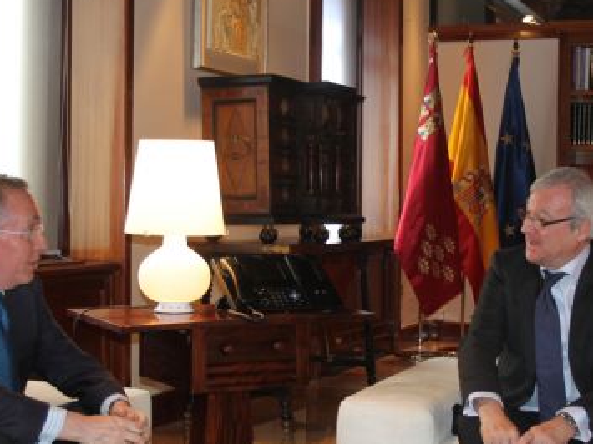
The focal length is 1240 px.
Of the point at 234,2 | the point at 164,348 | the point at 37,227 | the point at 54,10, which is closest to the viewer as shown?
the point at 37,227

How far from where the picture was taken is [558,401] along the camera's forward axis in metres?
3.24

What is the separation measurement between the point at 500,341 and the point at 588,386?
10.4 inches

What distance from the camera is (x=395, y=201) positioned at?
952 centimetres

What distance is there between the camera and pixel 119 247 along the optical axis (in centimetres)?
575

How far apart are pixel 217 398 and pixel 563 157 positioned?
17.0ft

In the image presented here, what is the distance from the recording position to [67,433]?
285 centimetres

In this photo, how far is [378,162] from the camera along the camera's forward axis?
31.0 feet

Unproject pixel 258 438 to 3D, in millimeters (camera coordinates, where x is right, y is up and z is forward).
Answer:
(-176, -989, 5650)

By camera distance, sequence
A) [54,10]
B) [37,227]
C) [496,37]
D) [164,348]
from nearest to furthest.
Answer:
[37,227] → [164,348] → [54,10] → [496,37]

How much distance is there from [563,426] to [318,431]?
292 cm

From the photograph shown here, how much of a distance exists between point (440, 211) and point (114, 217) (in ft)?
8.87

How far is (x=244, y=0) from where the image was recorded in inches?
273

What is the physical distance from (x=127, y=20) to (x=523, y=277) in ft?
9.69

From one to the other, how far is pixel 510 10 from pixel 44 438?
10311 millimetres

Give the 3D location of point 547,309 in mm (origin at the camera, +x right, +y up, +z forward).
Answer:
(665, -233, 3283)

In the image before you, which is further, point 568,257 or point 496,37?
point 496,37

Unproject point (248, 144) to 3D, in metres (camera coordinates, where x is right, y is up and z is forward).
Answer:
(-0.25, 0.41, 6.48)

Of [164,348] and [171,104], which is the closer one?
[164,348]

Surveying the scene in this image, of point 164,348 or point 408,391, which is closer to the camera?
point 408,391

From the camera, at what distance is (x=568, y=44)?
8.85 m

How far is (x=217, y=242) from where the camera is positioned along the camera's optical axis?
6.25 m

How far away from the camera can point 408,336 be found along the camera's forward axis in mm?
9483
